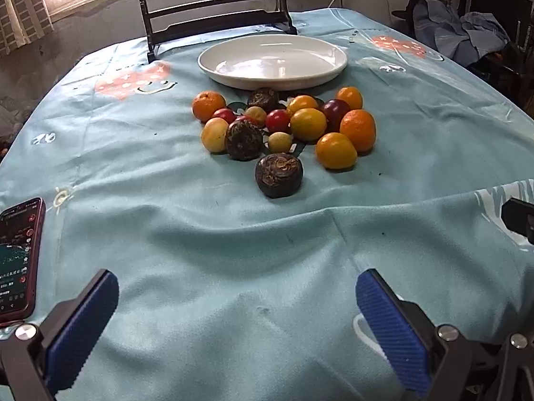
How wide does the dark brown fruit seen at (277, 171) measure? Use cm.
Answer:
4.4 cm
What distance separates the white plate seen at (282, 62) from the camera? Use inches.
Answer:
19.6 in
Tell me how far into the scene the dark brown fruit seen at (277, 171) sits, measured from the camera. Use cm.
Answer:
26.2 cm
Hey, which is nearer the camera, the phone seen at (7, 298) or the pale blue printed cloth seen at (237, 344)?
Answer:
The pale blue printed cloth
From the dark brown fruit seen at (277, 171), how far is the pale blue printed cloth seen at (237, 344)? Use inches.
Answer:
6.0 in
